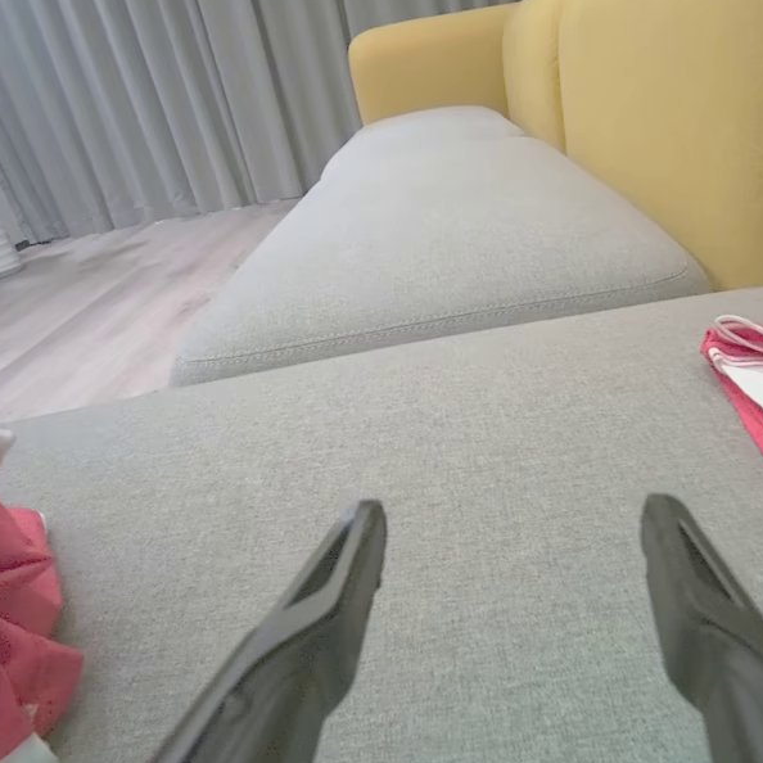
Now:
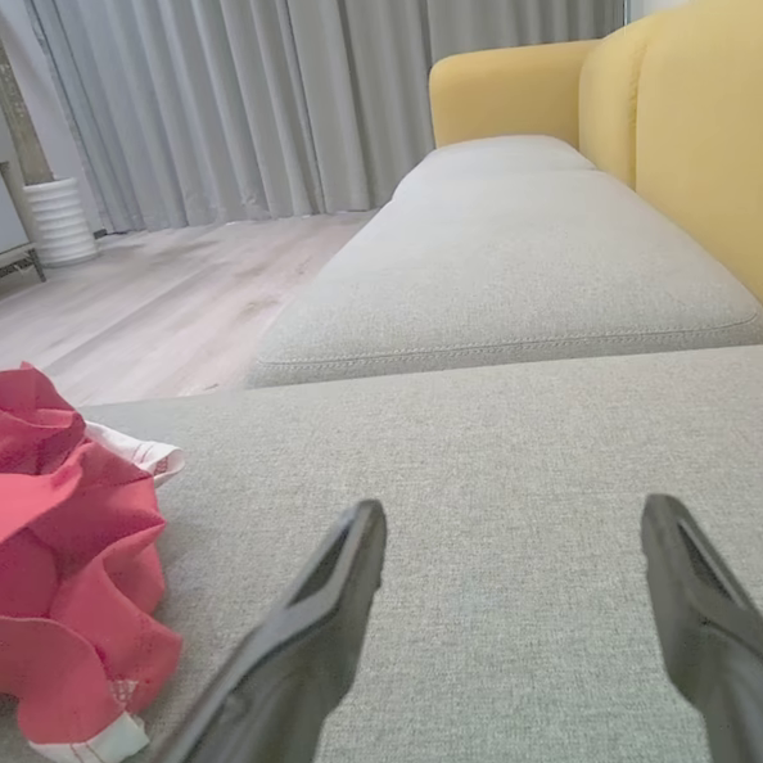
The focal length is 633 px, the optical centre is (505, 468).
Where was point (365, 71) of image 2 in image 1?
[282, 52]
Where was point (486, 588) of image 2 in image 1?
[406, 569]
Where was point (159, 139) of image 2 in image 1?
[73, 140]
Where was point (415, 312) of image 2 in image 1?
[341, 295]
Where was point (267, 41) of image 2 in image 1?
[176, 29]
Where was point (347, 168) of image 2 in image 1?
[274, 156]
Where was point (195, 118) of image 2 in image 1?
[109, 116]
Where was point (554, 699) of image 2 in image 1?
[476, 675]
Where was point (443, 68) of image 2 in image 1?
[362, 43]
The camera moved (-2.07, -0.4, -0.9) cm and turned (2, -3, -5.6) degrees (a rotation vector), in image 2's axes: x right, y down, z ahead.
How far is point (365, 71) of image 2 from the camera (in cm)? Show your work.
Match in image 1: (282, 52)
Lens distortion: small
Corrected for the turn = (282, 52) rotated by (-2, 3, 5.6) degrees = (362, 72)
Parallax in x = 362 − 365 = -3 px, too small to triangulate
Depth ≈ 318.3 cm
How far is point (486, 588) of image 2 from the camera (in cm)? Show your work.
Match in image 1: (406, 569)
Lens distortion: small
Corrected for the turn = (406, 569) rotated by (-2, 3, 5.6) degrees = (429, 582)
Parallax in x = 429 − 486 = -57 px
Pixels from centre = 429 − 505 = -76 px
Depth = (focal length × move right − pixels from centre × move ahead) ÷ parallax = (633 × (-2.07) − (-76) × (-0.9)) ÷ (-57) = (-1310.31 − 68.4) ÷ (-57) = -1378.71 ÷ (-57) = 24.2 cm
